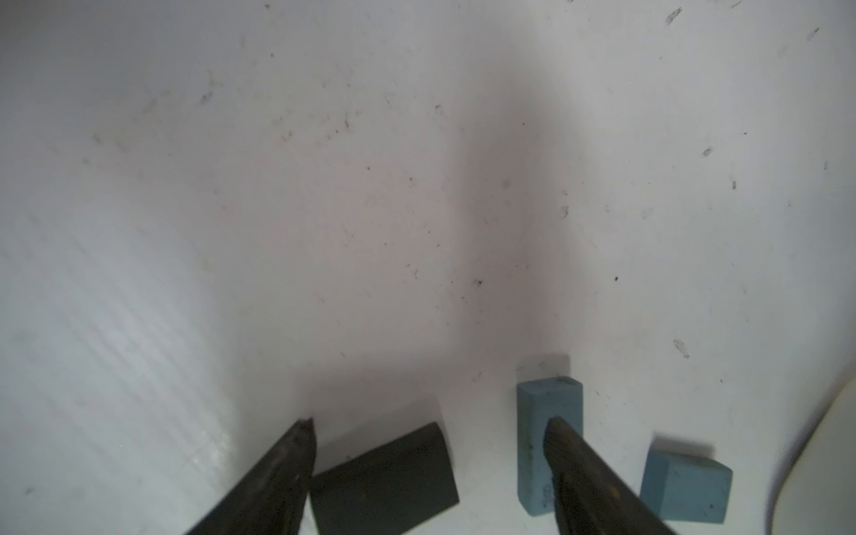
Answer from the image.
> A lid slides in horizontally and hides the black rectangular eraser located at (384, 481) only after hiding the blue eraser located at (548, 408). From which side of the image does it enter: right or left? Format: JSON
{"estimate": "right"}
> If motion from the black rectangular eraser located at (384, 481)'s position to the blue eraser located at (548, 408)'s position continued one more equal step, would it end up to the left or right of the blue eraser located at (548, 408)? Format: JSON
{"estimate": "right"}
